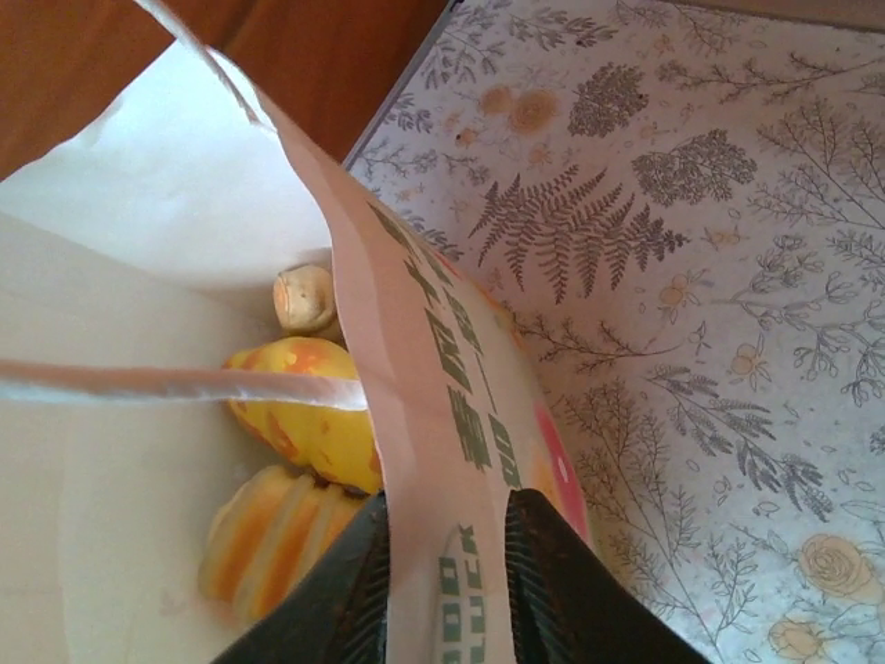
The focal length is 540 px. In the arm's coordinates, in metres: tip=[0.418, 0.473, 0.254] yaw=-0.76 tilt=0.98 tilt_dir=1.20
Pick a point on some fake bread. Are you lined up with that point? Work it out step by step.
Fake bread: at (274, 544)
Where the gripper would land, going straight down: (455, 517)
Error right in the picture ≈ -0.123 m
Error up in the picture ≈ 0.002 m
Picture right, in the arm's axes = (cos(yaw), sin(yaw)) = (cos(-0.76), sin(-0.76)) = (0.725, -0.689)
Picture up, in the arm's axes = (-sin(yaw), cos(yaw)) = (0.689, 0.725)
Move = error right × picture right + error up × picture up = -0.123 × (0.725, -0.689) + 0.002 × (0.689, 0.725) = (-0.088, 0.086) m
Target = tip + move = (0.418, 0.473) + (-0.088, 0.086) = (0.330, 0.559) m
Distance to move = √((-0.088)² + 0.086²) = 0.123 m
Lined up (within 0.02 m)? 0.123 ≥ 0.02, so no
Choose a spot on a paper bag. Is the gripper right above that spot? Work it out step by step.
Paper bag: at (165, 220)
Where the gripper would land, going straight down: (455, 517)
Error right in the picture ≈ -0.138 m
Error up in the picture ≈ 0.122 m
Picture right, in the arm's axes = (cos(yaw), sin(yaw)) = (cos(-0.76), sin(-0.76)) = (0.725, -0.689)
Picture up, in the arm's axes = (-sin(yaw), cos(yaw)) = (0.689, 0.725)
Move = error right × picture right + error up × picture up = -0.138 × (0.725, -0.689) + 0.122 × (0.689, 0.725) = (-0.016, 0.184) m
Target = tip + move = (0.418, 0.473) + (-0.016, 0.184) = (0.402, 0.657) m
Distance to move = √((-0.016)² + 0.184²) = 0.185 m
Lined up (within 0.02 m)? 0.185 ≥ 0.02, so no
